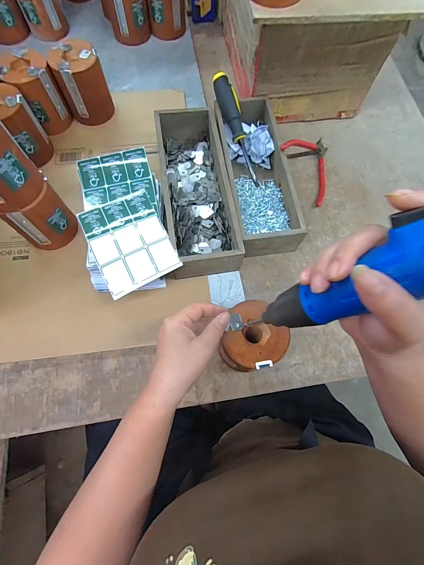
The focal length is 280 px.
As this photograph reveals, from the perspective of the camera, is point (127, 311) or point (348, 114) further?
point (348, 114)

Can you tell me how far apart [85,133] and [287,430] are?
629mm

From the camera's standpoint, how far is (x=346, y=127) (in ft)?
1.85

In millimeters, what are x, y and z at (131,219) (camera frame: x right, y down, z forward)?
(-114, -90, 399)

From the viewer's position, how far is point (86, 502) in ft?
0.79

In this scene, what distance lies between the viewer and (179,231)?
1.373 ft

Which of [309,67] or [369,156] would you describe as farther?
[369,156]

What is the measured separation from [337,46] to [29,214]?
1.708 ft

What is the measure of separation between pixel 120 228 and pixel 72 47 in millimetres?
340

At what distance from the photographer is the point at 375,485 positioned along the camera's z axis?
197 mm

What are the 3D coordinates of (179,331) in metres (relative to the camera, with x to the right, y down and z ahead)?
(-0.033, 0.050, 0.284)

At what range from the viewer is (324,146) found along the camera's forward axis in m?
0.54

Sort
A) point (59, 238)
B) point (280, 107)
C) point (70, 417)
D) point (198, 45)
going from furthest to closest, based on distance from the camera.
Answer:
point (198, 45) > point (280, 107) > point (59, 238) > point (70, 417)

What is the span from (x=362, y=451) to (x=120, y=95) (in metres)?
0.67

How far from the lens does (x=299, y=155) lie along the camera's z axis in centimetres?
55.0

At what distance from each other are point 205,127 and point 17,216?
0.34 m

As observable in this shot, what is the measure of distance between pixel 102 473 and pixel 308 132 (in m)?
0.62

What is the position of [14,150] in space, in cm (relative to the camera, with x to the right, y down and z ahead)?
(-22.2, -14.9, 31.4)

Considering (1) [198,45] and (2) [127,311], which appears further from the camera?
(1) [198,45]

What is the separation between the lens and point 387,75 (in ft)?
2.03

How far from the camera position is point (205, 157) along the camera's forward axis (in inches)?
19.61

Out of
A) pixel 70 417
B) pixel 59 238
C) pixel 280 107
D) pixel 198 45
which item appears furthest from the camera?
pixel 198 45

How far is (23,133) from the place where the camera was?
1.462ft
